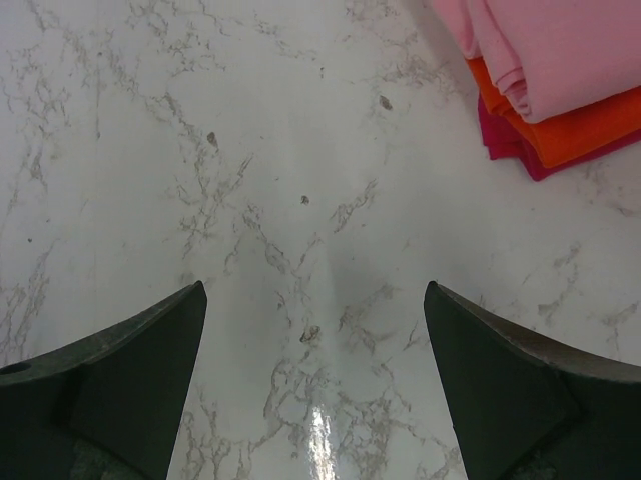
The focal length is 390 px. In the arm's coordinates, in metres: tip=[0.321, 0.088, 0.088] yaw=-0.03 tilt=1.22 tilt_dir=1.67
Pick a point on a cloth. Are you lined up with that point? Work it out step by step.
Cloth: at (557, 55)
Where the gripper would land, going straight down: (362, 320)
Gap right in the image ≈ 0.099 m
Gap up in the image ≈ 0.087 m
Image right, in the arm's axes = (cos(yaw), sin(yaw)) = (cos(-0.03), sin(-0.03)) = (1.000, -0.030)
Image up, in the arm's axes = (-sin(yaw), cos(yaw)) = (0.030, 1.000)
Move = gap right × image right + gap up × image up = 0.099 × (1.000, -0.030) + 0.087 × (0.030, 1.000) = (0.102, 0.084) m
Goal = tip + move = (0.321, 0.088) + (0.102, 0.084) = (0.423, 0.172) m
Length of the move = √(0.102² + 0.084²) = 0.132 m
Lined up (within 0.02 m)? 0.132 ≥ 0.02, so no
